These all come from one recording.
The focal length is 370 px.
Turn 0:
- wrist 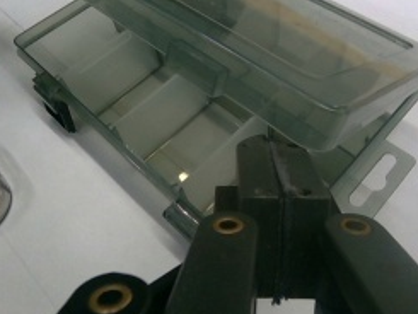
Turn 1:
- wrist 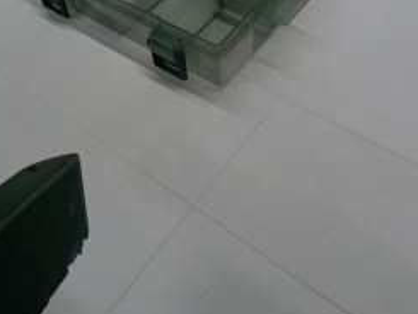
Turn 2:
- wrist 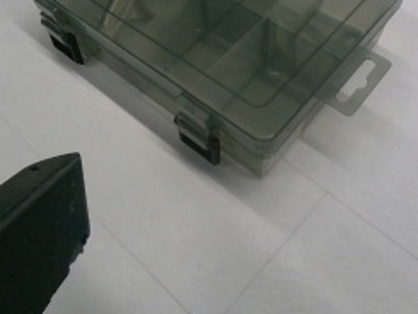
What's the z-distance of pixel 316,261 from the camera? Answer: 181 mm
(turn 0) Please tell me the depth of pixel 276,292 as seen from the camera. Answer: 80 mm
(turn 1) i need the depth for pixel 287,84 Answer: 245 mm
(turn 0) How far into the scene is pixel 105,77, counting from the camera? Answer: 224 mm
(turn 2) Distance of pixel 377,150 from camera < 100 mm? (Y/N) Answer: N
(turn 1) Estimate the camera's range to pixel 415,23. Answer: 259 mm
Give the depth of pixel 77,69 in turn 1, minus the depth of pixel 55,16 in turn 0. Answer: 42 mm
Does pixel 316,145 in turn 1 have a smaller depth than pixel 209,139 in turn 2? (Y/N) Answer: N
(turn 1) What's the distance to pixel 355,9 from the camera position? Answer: 272 mm
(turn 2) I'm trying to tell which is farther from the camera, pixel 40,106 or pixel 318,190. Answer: Pixel 40,106
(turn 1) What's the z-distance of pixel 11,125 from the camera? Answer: 255 mm
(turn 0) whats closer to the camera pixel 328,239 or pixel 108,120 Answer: Pixel 328,239
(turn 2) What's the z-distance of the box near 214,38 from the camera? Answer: 245 mm
